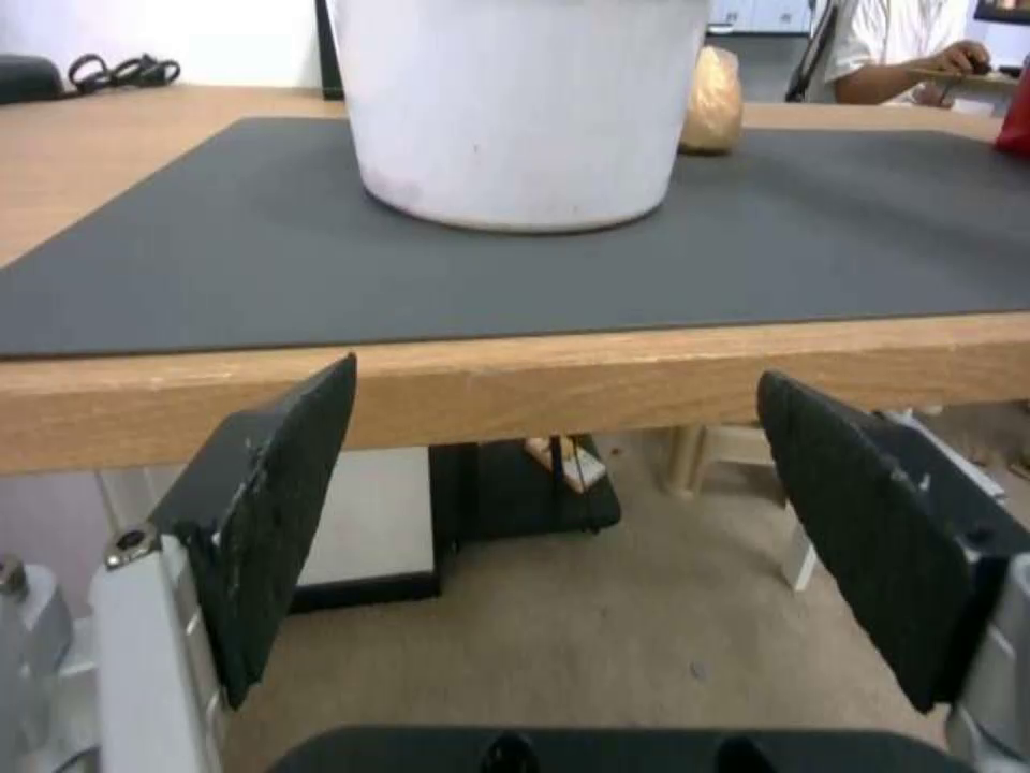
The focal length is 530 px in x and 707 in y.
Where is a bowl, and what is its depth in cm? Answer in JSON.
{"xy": [515, 107], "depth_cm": 24.5}
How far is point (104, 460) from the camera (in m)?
0.175
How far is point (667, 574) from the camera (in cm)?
119.7
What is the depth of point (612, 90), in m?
0.254
